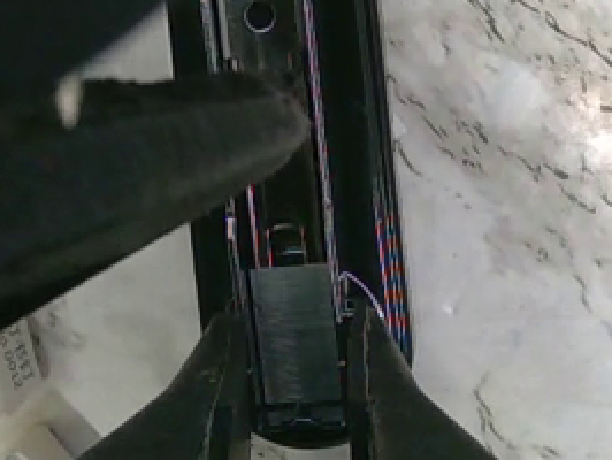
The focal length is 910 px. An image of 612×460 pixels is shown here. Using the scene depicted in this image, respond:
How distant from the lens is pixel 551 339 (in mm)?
157

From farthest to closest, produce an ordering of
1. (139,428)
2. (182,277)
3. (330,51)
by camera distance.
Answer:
(182,277), (330,51), (139,428)

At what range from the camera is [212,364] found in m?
0.121

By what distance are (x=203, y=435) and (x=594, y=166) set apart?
87mm

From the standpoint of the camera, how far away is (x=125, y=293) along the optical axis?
16.6cm

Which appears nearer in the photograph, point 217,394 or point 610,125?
point 217,394

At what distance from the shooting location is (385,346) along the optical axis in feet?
0.422

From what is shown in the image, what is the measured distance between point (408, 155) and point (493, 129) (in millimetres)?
15

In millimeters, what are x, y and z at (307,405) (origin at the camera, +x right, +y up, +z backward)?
(0, -28, -146)

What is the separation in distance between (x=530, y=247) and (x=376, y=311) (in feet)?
0.100

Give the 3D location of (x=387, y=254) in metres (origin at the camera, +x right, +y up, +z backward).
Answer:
(0.014, -0.004, -0.151)

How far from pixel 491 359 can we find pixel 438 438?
6.9cm

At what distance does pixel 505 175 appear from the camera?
15.3 centimetres

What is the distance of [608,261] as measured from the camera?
15.3 cm

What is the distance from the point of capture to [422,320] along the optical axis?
160 mm

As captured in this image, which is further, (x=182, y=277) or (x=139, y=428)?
(x=182, y=277)

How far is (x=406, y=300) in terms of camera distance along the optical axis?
0.512 feet

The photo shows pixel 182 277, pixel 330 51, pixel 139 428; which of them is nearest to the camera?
pixel 139 428

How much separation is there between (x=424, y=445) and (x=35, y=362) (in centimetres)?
9.8

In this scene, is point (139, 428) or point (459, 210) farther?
point (459, 210)

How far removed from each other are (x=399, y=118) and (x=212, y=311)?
4.6 centimetres

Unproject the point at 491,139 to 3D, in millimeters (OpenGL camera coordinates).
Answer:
(32, 15, -152)

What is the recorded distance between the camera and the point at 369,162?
14.5 centimetres
